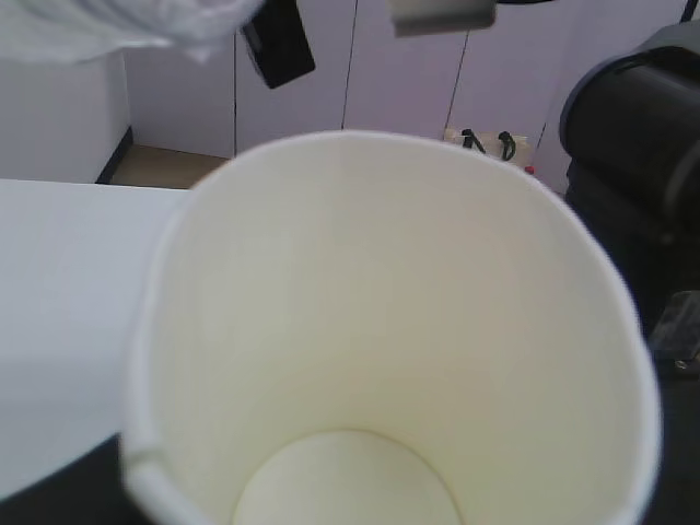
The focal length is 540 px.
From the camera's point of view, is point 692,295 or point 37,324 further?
point 37,324

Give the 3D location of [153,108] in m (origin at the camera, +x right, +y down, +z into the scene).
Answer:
(-0.730, -0.505, 2.010)

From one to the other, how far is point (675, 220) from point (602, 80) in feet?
0.273

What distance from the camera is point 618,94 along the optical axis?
0.273m

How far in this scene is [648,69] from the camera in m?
0.276

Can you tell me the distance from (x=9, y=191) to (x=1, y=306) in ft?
0.487

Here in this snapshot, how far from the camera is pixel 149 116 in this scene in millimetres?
2023

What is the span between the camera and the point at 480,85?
204.5cm

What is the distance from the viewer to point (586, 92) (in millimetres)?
287

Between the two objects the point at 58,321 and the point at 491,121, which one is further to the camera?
the point at 491,121

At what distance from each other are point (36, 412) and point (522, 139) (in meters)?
2.110

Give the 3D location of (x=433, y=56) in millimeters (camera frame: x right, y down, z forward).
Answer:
(304, -686, 1968)

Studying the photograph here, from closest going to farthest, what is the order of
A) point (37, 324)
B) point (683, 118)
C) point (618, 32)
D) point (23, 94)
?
point (683, 118) → point (37, 324) → point (23, 94) → point (618, 32)

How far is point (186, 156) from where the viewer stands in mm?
2058

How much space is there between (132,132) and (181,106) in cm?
21.8

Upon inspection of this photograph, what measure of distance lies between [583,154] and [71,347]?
1.016ft

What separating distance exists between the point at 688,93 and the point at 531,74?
1.948 meters

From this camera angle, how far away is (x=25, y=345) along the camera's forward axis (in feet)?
1.033

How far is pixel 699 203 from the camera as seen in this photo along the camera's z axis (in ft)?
0.789

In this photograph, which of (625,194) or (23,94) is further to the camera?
(23,94)

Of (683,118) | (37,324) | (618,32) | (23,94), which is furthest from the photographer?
(618,32)

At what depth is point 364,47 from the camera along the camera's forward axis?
1.932 m

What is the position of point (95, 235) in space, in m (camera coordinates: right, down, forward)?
(-0.193, -0.007, 0.412)
